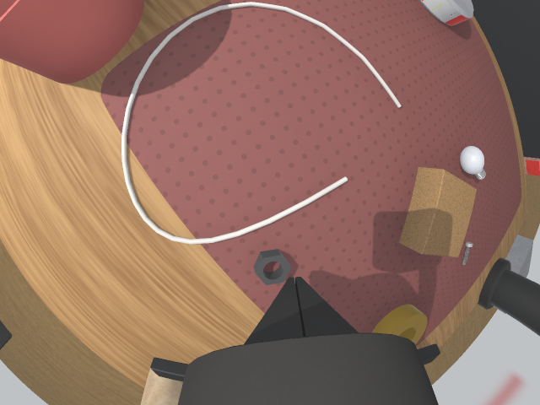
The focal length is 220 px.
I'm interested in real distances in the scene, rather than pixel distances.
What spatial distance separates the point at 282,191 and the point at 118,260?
118 millimetres

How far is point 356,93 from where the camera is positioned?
0.429 ft

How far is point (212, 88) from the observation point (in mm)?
115

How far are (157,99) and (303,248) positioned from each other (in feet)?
0.427

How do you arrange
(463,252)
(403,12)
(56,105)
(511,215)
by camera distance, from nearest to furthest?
(56,105) → (403,12) → (463,252) → (511,215)

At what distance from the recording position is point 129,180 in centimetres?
11.4

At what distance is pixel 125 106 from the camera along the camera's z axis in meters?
0.107

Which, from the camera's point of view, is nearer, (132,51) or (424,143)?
(132,51)

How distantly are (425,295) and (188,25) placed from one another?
1.020 ft

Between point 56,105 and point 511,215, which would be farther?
point 511,215

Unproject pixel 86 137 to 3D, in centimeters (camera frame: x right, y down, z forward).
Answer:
(-11.7, -4.2, 10.5)

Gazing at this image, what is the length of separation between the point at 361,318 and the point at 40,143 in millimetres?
293

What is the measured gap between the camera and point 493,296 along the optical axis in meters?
0.203

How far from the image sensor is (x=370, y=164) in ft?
0.465

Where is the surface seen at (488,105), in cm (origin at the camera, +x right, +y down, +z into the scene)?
(26.7, -11.9, 16.1)

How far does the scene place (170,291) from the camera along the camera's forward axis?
13.3 cm

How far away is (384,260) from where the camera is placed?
159 millimetres
